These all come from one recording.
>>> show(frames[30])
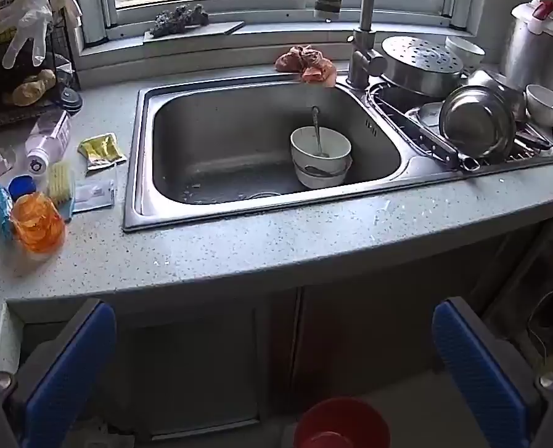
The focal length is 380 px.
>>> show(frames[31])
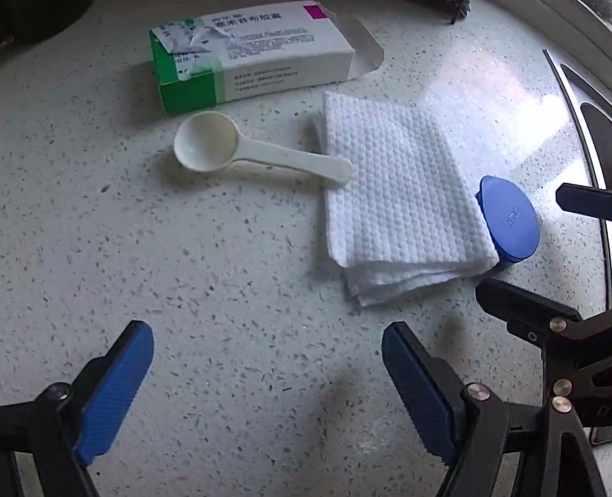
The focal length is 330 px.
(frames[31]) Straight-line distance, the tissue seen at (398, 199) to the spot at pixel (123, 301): 0.13 meters.
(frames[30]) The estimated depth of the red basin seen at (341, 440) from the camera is 0.88 meters.
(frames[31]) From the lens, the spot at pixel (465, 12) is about 0.24 meters away.
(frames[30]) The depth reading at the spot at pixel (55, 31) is 0.61 meters.
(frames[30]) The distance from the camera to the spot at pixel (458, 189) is 0.50 meters.
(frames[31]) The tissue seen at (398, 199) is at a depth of 0.15 meters.
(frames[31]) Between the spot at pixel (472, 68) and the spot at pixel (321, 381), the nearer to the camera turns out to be the spot at pixel (321, 381).
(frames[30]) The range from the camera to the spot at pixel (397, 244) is 0.44 meters.
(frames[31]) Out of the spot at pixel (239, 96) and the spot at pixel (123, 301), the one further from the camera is the spot at pixel (239, 96).
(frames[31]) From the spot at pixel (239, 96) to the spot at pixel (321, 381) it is 0.14 meters.
